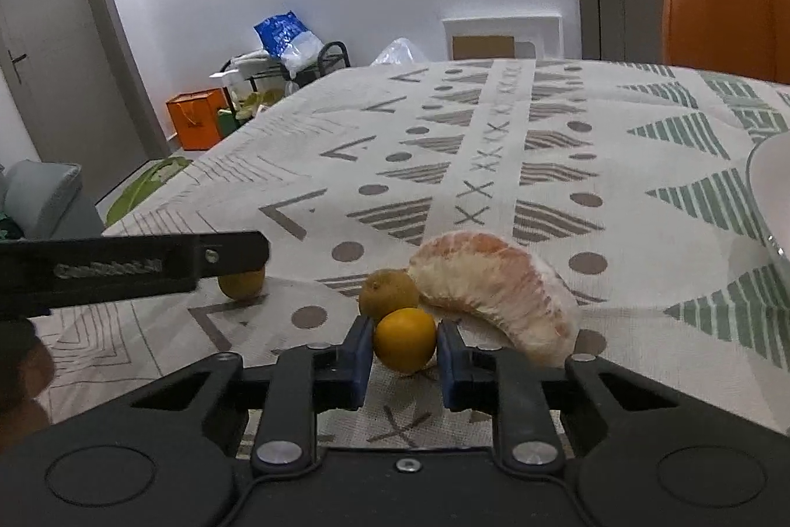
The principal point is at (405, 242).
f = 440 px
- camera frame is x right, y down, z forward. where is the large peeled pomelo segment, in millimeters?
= [38, 28, 177]
